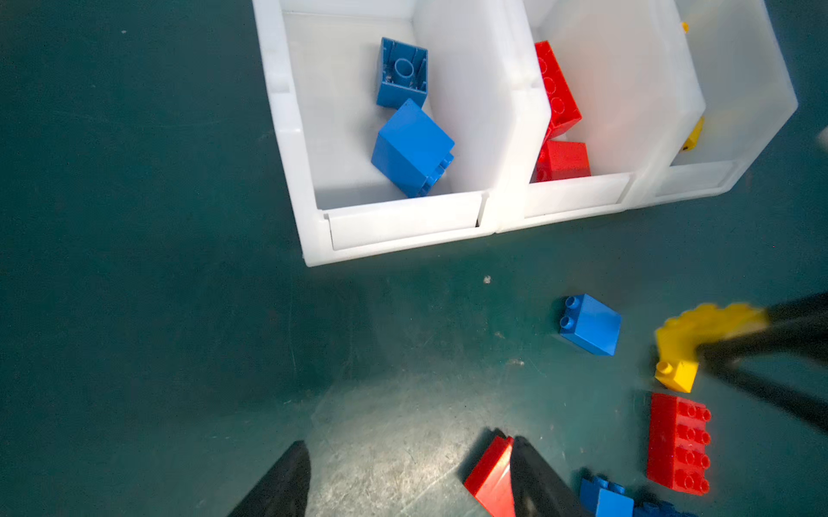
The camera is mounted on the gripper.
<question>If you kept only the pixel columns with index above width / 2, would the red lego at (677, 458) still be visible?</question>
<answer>yes</answer>
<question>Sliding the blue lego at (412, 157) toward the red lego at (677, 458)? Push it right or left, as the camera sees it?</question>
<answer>right</answer>
